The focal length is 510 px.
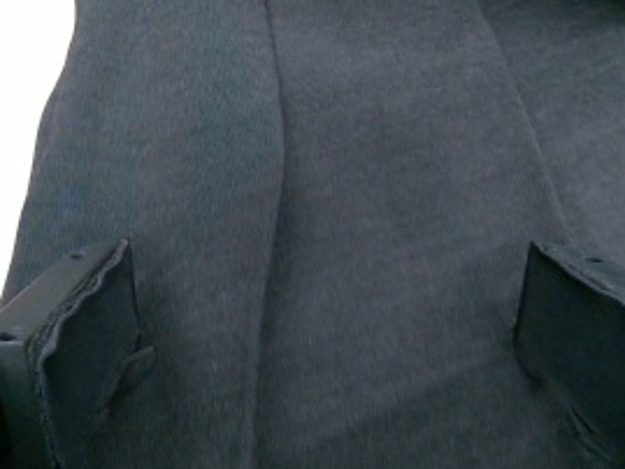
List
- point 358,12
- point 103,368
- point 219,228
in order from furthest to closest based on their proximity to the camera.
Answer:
point 358,12, point 219,228, point 103,368

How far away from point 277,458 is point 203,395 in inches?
0.74

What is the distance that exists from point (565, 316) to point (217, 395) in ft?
0.212

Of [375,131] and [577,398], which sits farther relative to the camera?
[375,131]

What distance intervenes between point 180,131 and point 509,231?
84 mm

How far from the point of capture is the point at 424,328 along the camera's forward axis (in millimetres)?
109

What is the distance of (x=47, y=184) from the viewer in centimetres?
11.7

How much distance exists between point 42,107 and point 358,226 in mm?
91

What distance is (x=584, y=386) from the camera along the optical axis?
0.271ft

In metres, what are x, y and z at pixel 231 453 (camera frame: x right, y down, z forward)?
(-0.015, 0.042, 0.094)

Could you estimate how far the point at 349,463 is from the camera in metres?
0.096

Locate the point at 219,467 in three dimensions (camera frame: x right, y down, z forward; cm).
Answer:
(-1.7, 4.4, 9.2)

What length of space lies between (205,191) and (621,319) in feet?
0.276

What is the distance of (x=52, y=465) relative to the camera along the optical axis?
0.066 metres

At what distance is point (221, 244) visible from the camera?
4.39 inches

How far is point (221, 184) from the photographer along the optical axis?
0.118 m

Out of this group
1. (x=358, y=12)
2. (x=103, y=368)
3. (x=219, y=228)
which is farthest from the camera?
(x=358, y=12)

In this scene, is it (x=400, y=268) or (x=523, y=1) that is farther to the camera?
(x=523, y=1)

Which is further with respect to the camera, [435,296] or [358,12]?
[358,12]

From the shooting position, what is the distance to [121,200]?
11.7 centimetres

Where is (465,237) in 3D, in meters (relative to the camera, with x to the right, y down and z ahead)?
(0.036, 0.001, 0.122)

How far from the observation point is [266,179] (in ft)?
0.404

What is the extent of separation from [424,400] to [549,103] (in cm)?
10.2
